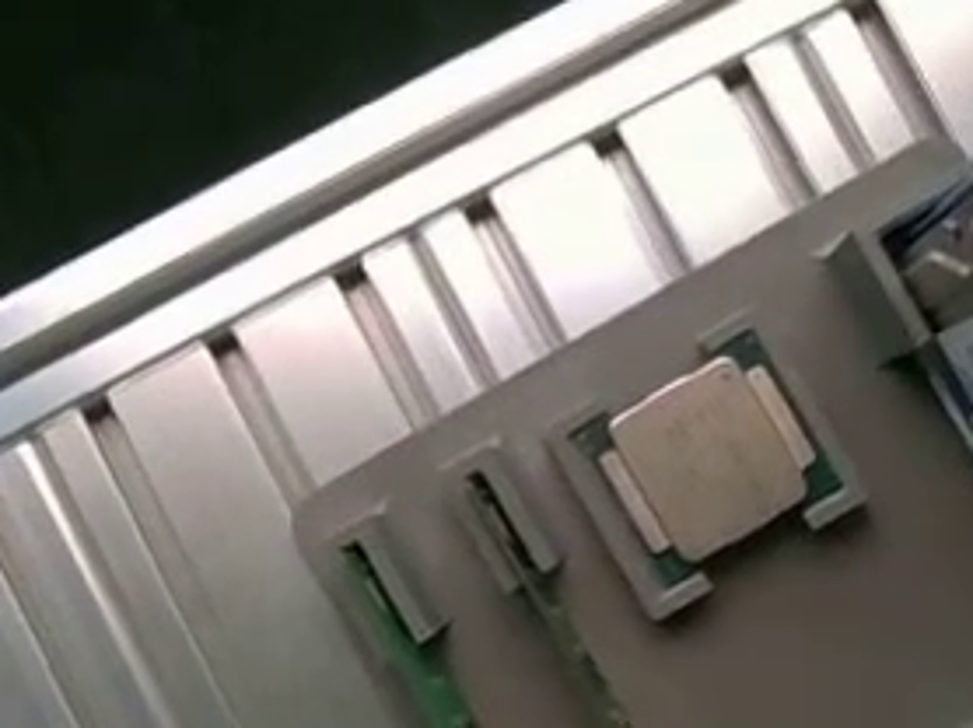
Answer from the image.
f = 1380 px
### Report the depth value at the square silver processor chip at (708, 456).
0.357 meters

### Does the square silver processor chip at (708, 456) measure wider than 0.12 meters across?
No

